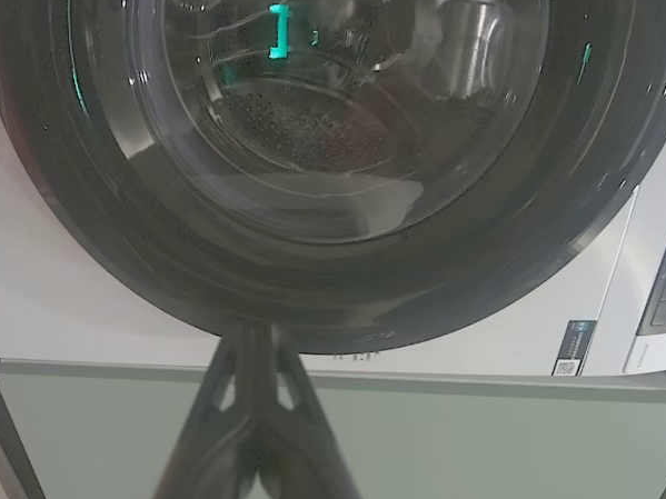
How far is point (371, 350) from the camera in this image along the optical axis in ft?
1.64

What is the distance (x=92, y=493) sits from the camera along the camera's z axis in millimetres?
703

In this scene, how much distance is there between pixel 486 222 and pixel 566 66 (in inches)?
4.84

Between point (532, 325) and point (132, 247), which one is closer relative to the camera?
point (132, 247)

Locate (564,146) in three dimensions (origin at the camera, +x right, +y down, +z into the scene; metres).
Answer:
(0.167, -0.074, 0.427)

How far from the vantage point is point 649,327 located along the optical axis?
0.54 metres

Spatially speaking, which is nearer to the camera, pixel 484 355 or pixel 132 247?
pixel 132 247

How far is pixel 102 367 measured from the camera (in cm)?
60.4

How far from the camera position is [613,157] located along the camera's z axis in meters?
0.42

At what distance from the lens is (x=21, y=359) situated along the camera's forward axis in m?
0.58

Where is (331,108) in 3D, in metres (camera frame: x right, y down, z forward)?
(-0.002, -0.117, 0.476)

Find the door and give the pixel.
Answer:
[340, 99]

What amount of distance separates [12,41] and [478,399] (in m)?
0.54

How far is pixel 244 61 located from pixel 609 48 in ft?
0.88

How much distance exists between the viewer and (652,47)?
1.262 ft

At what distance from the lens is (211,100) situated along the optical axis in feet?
1.57

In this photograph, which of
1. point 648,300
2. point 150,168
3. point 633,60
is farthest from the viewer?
point 648,300

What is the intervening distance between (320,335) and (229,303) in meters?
0.09
